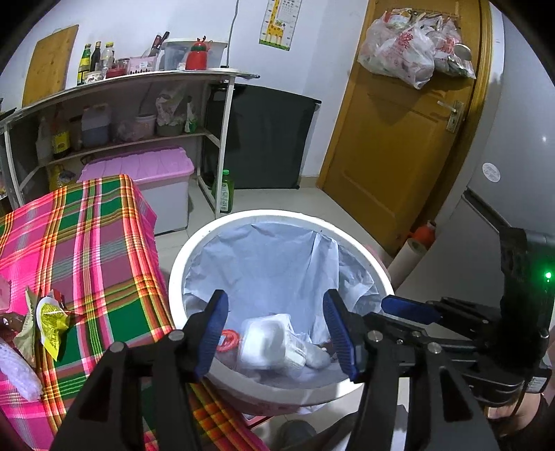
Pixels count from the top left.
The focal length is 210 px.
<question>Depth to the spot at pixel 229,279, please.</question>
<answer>11.5 inches.</answer>
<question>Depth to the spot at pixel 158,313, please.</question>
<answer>6.1 inches.</answer>
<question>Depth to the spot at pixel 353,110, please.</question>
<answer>45.6 inches.</answer>
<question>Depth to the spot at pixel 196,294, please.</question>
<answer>8.4 inches.</answer>
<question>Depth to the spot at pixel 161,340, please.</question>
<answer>2.7 inches.</answer>
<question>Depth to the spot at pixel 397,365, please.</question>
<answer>2.2 inches.</answer>
